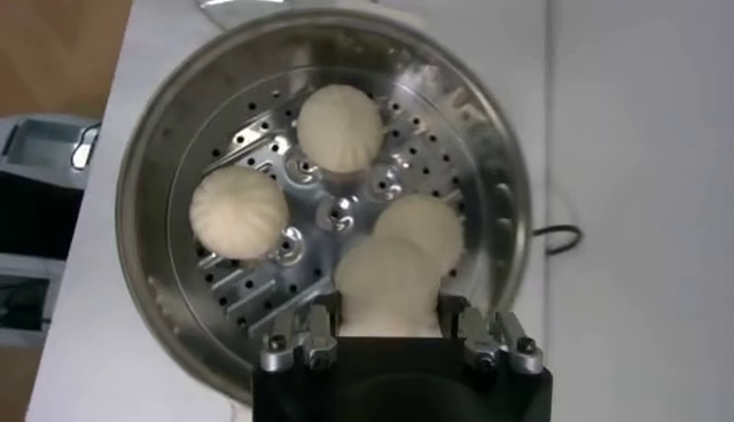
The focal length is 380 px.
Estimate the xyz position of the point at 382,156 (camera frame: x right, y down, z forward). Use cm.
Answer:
(1.0, -5.5, 35.4)

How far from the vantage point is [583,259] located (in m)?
0.529

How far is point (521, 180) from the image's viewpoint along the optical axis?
297 millimetres

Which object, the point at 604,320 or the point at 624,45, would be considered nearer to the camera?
the point at 604,320

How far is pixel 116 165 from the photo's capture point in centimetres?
47.1

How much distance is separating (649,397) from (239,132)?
1.991ft

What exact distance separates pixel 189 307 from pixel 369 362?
0.678ft

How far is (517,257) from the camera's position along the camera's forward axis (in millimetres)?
289

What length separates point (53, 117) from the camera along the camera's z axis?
1035 mm

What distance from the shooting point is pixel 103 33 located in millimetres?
1279

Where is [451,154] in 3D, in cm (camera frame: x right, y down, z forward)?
(7.5, -5.7, 35.6)

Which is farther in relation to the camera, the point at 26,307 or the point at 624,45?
the point at 26,307

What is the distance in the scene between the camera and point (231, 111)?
343 mm

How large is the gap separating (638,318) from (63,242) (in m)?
1.182

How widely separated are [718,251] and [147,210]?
74.0 centimetres

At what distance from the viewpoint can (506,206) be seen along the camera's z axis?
0.310m

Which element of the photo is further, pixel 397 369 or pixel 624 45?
pixel 624 45
